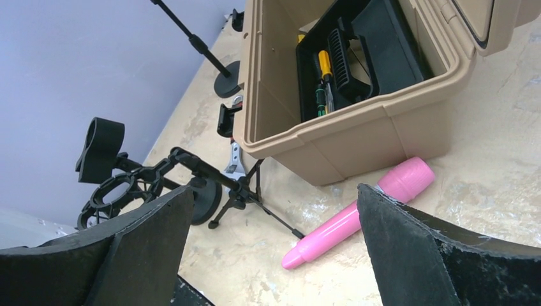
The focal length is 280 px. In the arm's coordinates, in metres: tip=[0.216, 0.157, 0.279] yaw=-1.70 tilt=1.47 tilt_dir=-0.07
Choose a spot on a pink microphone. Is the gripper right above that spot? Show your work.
Pink microphone: at (410, 178)
Where the gripper would land: (389, 290)
Gap right in the image ≈ 0.064 m
Gap up in the image ≈ 0.112 m
Image right, in the arm's axes = (cos(yaw), sin(yaw)) = (cos(-1.70), sin(-1.70)) = (-0.129, -0.992)
Image up, in the arm's axes = (-sin(yaw), cos(yaw)) = (0.992, -0.129)
Move = gap right × image right + gap up × image up = 0.064 × (-0.129, -0.992) + 0.112 × (0.992, -0.129) = (0.103, -0.078) m
New position = tip + move = (0.216, 0.157) + (0.103, -0.078) = (0.319, 0.079) m
Length of the move = √(0.103² + (-0.078)²) = 0.129 m
Lined up (within 0.02 m)? 0.129 ≥ 0.02, so no
